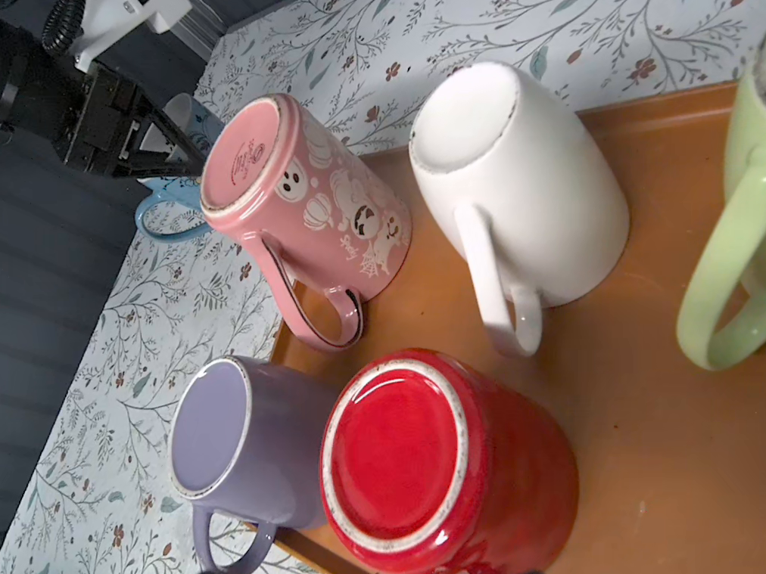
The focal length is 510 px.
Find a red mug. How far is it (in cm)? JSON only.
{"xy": [449, 468], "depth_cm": 17.9}
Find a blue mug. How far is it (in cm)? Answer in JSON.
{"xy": [176, 191], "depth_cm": 43.8}
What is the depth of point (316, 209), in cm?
29.2
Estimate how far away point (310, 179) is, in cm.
28.3
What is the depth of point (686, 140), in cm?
25.5
